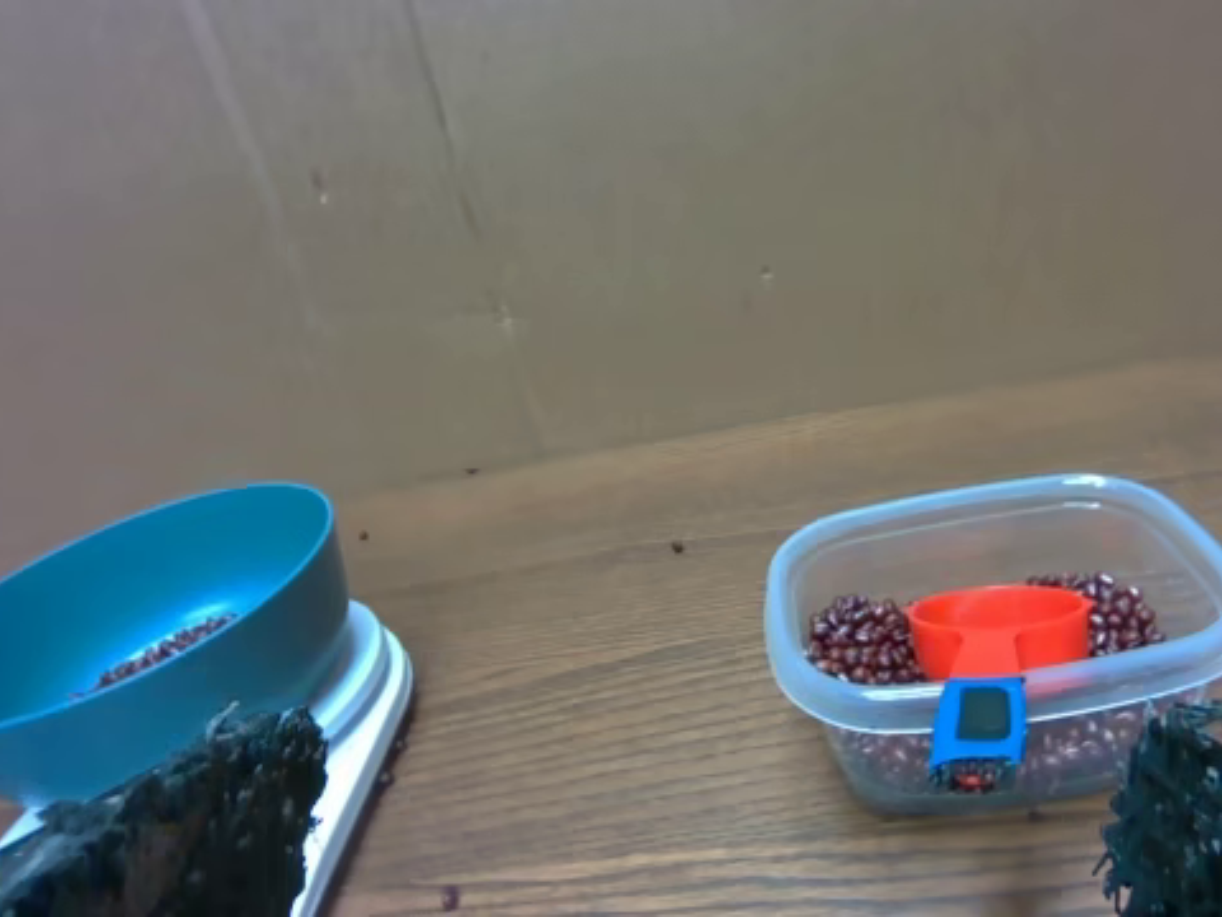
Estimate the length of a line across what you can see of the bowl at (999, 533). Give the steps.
Real size: about 12.4 cm
Opposite edges: (986, 484), (1041, 800)
Size in the image = sqrt((1041 - 986)^2 + (800 - 484)^2) = 321 px
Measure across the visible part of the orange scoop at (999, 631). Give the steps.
Real size: about 5.9 cm
Opposite edges: (915, 635), (1088, 627)
Size in the image = sqrt((1088 - 915)^2 + (635 - 627)^2) = 173 px
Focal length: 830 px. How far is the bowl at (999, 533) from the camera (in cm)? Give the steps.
Distance from the camera = focal length * real size / size in the image = 830 * 12.4 / 321 = 32.1 cm
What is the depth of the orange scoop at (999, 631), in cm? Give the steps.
Distance from the camera = focal length * real size / size in the image = 830 * 5.9 / 173 = 28.3 cm
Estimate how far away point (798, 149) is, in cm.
54.9
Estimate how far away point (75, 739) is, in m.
0.283
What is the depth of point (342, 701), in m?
0.358
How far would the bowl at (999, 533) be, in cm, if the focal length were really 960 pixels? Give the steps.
Distance from the camera = focal length * real size / size in the image = 960 * 12.4 / 321 = 37.1 cm
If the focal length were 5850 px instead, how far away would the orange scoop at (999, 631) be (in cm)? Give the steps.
Distance from the camera = focal length * real size / size in the image = 5850 * 5.9 / 173 = 199.5 cm
